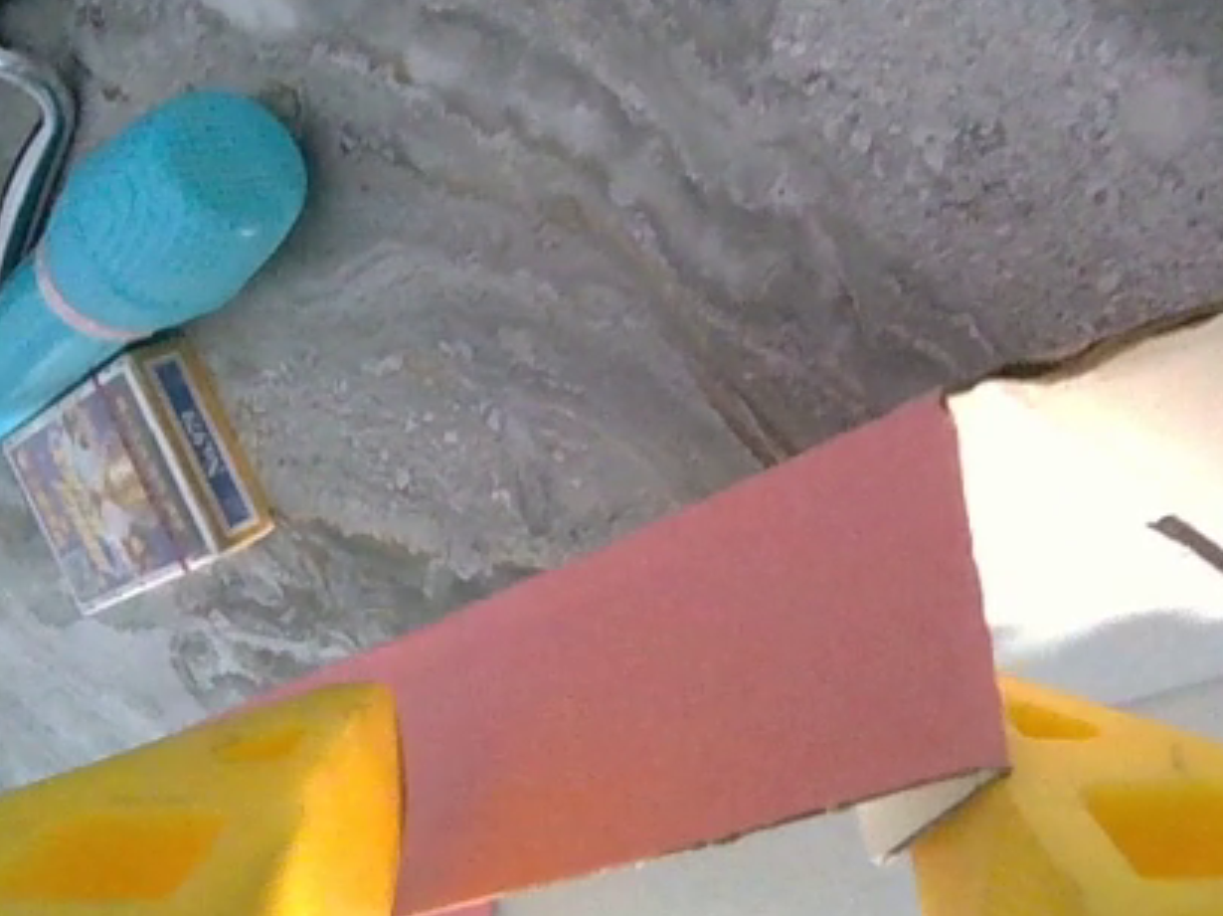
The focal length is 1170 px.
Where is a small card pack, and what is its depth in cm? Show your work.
Position in the image: (135, 466)
Endpoints: (87, 381), (183, 573)
Size in the image = sqrt((183 - 87)^2 + (573 - 381)^2) = 215 px
Actual size: about 5.9 cm
Depth = focal length * actual size / size in the image = 1170 * 5.9 / 215 = 32.1 cm
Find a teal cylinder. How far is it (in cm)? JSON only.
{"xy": [99, 275], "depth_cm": 26.0}
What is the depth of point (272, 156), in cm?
25.7
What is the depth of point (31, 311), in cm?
29.2
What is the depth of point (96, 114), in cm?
31.6
